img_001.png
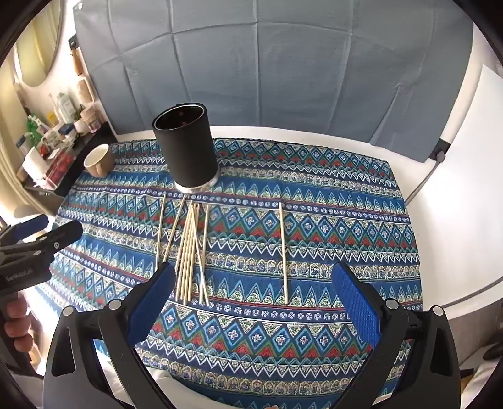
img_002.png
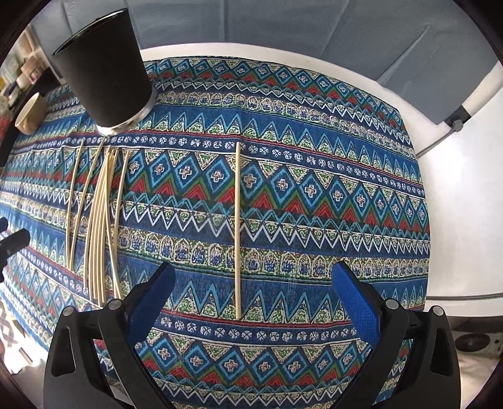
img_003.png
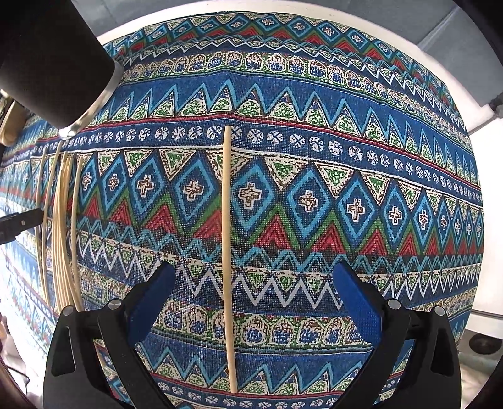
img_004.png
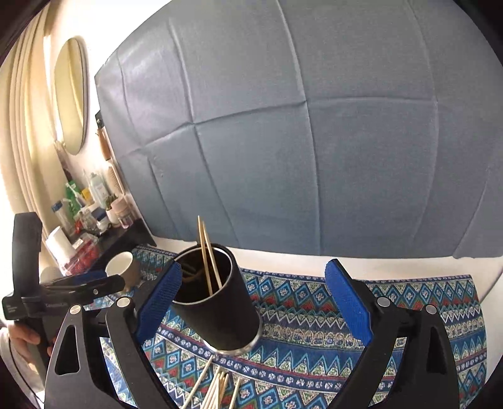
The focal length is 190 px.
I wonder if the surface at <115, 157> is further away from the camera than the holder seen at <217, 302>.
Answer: yes
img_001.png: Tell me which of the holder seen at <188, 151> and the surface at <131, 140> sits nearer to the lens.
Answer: The holder seen at <188, 151> is the nearer one.
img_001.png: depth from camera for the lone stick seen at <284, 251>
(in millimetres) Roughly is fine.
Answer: I'd estimate 325 mm.
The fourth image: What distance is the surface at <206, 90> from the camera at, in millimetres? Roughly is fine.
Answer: It's 281 mm away.
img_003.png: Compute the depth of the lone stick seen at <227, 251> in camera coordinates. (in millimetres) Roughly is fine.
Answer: Close to 111 mm.
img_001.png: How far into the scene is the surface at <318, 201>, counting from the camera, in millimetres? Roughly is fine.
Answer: The camera is 388 mm from the surface at <318, 201>.
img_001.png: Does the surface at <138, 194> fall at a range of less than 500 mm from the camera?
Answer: yes
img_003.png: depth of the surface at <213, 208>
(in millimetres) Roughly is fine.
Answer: Roughly 117 mm from the viewpoint.
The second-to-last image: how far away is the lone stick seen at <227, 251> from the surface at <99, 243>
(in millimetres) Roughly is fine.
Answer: My estimate is 105 mm.
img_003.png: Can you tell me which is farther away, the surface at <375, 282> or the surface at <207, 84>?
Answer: That's the surface at <207, 84>.
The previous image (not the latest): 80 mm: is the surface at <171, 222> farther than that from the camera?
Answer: yes
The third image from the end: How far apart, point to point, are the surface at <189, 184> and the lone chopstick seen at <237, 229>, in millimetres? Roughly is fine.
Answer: Close to 73 mm.
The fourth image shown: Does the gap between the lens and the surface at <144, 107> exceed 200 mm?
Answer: yes
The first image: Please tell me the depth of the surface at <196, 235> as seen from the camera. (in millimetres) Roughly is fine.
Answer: That's 342 mm.
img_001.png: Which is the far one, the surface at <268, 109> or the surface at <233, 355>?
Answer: The surface at <268, 109> is further.
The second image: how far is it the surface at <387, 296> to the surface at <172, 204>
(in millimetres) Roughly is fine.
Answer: Around 293 mm, point to point.
